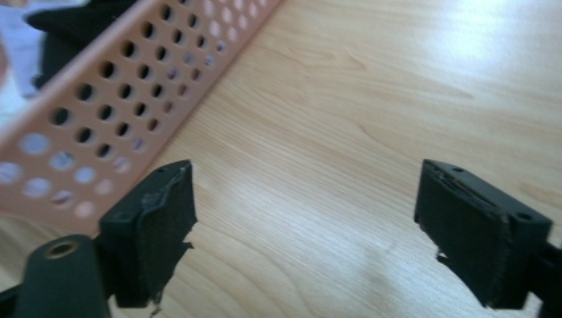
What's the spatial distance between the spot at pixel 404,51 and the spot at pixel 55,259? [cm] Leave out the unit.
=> 23.0
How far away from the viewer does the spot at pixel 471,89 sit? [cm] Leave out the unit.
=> 18.9
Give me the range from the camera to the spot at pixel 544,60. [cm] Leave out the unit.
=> 19.2
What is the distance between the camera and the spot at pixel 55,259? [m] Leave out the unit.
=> 0.057
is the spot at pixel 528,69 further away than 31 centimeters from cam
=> No
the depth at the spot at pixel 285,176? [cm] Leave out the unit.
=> 17.6
